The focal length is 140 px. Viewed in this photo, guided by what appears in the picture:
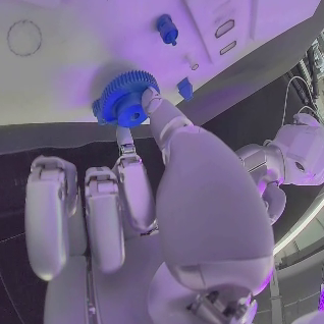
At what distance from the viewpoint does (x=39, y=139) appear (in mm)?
140

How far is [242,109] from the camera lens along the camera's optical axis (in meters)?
0.545

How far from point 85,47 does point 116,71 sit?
0.140ft

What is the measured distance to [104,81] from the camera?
12.1 cm

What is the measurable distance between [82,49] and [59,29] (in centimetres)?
2.3

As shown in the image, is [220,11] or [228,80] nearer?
[220,11]

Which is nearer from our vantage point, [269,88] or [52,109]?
[52,109]

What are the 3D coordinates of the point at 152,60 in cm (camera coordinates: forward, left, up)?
(12.7, 1.0, 8.5)

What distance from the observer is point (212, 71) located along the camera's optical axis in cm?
20.0

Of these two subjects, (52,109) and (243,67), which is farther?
(243,67)

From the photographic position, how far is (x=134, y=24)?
0.081 metres

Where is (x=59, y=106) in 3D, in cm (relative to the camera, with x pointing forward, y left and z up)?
(11.6, 10.8, 4.6)

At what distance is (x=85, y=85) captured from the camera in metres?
0.112

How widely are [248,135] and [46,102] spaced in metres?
0.699

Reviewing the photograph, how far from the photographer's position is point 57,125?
14.1cm

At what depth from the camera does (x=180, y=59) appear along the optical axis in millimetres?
144

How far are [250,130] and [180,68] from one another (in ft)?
1.810
